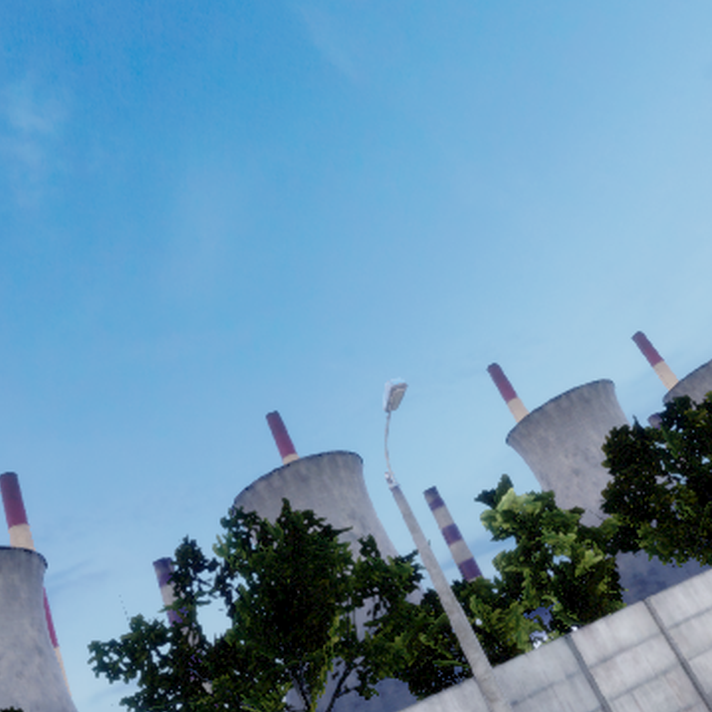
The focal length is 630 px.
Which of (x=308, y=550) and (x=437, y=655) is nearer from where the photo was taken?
(x=308, y=550)

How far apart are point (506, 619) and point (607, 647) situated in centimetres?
328

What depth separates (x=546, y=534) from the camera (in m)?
19.2

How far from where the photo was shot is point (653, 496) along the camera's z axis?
2458 centimetres

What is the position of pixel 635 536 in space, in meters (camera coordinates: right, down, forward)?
(12.06, 8.10, 26.74)

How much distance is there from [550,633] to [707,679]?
426 cm

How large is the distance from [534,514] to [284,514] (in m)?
8.12

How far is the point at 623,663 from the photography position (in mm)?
15671

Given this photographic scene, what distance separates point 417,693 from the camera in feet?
65.8

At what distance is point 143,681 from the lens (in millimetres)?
16252

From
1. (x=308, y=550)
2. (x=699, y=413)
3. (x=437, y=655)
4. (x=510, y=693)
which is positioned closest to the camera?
(x=510, y=693)

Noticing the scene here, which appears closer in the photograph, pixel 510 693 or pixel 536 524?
pixel 510 693

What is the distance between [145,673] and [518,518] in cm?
1229

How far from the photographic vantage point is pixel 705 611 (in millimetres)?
17262

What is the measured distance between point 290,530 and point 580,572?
28.3 feet

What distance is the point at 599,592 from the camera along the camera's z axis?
56.1 ft

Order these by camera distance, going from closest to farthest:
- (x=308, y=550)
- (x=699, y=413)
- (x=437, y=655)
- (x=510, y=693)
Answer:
(x=510, y=693) → (x=308, y=550) → (x=437, y=655) → (x=699, y=413)

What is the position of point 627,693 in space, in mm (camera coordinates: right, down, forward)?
(6966, 8768, 15191)

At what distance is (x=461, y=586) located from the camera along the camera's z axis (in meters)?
22.5

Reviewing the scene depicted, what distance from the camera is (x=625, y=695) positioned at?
49.7ft

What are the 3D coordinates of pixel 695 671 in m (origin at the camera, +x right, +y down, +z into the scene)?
(9.09, 8.60, 16.04)

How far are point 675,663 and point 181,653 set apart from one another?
527 inches

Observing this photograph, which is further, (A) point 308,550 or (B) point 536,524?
(B) point 536,524
